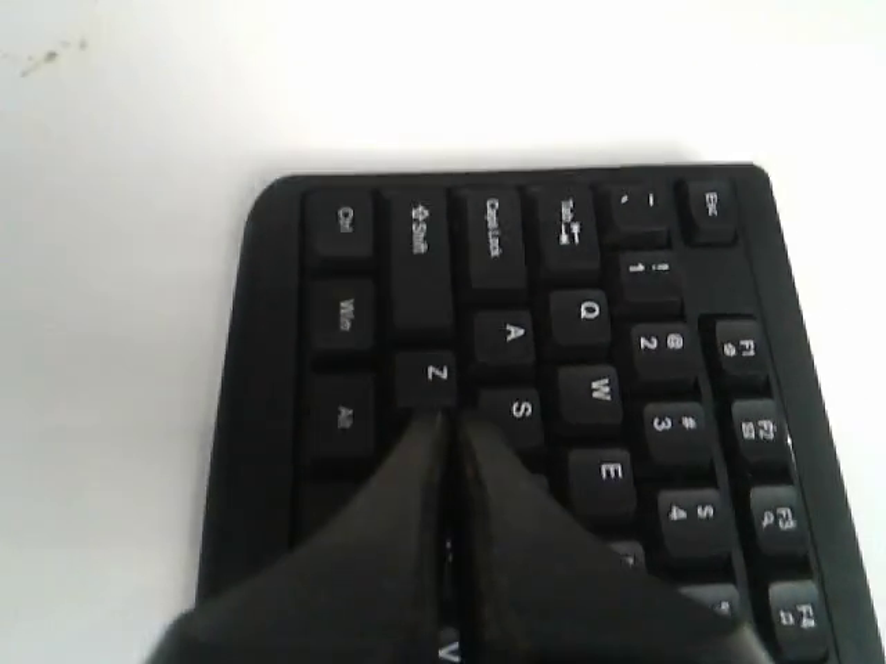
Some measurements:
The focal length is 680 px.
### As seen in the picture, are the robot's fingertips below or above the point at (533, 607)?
above

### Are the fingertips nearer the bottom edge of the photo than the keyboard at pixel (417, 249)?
yep

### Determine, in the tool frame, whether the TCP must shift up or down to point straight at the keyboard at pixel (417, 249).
up

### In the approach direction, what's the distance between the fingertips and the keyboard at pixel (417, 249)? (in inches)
2.4

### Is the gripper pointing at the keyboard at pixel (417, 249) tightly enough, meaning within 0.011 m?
nope

